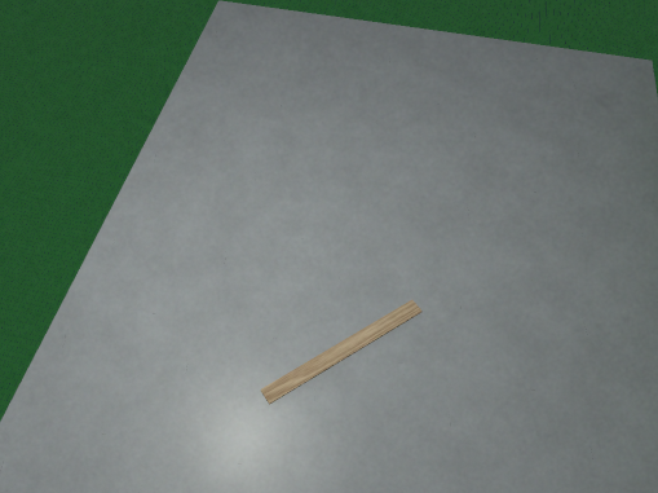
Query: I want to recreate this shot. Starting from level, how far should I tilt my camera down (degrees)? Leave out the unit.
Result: 54
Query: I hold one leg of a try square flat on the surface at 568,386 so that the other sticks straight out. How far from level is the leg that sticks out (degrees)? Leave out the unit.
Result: 90
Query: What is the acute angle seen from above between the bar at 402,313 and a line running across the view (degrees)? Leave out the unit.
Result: 34
